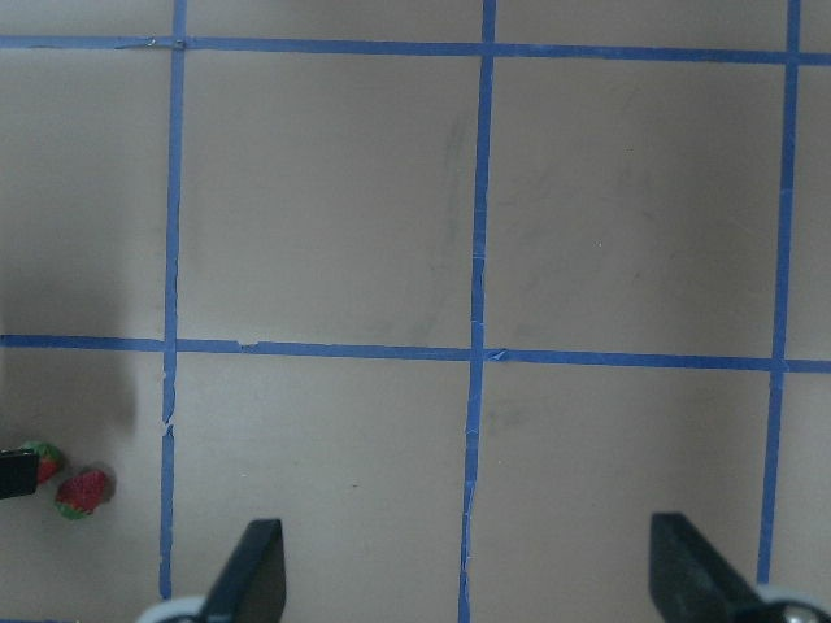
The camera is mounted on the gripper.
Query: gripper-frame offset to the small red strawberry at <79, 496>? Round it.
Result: left: 27 centimetres; down: 11 centimetres; forward: 29 centimetres
